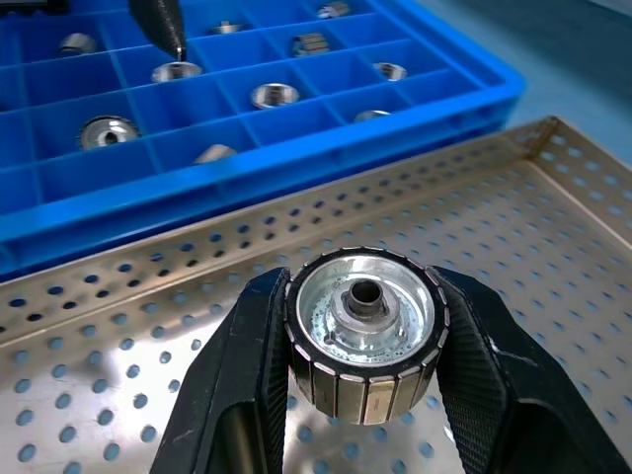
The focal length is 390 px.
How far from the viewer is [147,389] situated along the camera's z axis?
0.588ft

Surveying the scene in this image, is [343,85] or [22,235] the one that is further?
[343,85]

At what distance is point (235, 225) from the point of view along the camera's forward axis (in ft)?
0.669

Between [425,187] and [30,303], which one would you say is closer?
[30,303]

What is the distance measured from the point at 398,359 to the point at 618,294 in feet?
0.796

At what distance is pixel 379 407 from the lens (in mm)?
77

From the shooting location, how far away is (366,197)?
24.3 cm

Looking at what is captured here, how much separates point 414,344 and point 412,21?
0.322 metres

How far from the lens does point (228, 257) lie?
0.221 m

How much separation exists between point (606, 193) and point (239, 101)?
26.9 centimetres

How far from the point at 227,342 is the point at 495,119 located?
266 mm

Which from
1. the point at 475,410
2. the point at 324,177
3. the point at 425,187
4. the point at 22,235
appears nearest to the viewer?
the point at 475,410

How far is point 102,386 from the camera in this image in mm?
178

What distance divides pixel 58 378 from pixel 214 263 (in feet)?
0.296

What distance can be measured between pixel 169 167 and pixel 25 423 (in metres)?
0.149

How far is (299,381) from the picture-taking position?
0.085m

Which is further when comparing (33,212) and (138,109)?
(138,109)

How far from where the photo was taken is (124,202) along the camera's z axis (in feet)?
0.551

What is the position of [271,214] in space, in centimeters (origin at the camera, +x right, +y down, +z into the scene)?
(-2.1, -1.2, 21.1)

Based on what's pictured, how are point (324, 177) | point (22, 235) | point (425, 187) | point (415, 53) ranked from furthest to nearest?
1. point (415, 53)
2. point (425, 187)
3. point (324, 177)
4. point (22, 235)

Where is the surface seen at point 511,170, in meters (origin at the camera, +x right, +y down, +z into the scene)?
(0.157, -0.052, 0.300)

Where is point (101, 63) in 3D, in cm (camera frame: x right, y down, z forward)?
(-14.6, -12.2, 27.0)

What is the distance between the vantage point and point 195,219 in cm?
20.3
